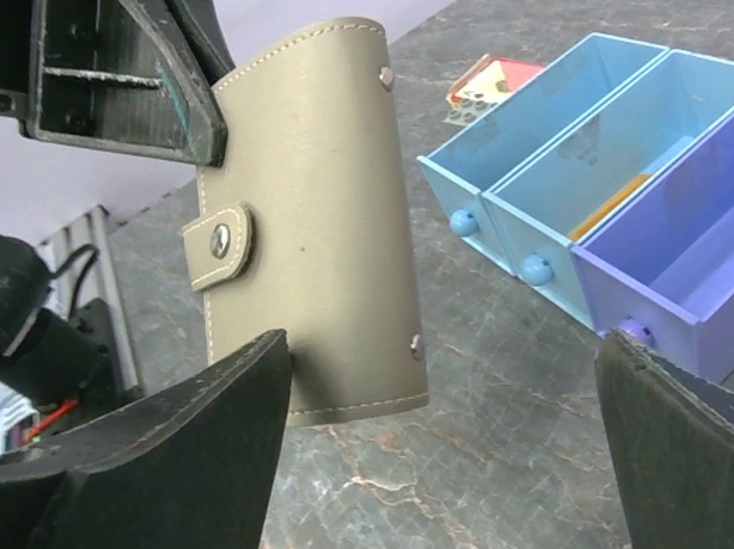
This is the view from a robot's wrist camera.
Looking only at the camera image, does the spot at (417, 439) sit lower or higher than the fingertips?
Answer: lower
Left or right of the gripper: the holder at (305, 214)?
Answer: left
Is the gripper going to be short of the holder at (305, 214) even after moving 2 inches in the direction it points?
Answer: nope
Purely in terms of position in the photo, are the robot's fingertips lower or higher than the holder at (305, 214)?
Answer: lower
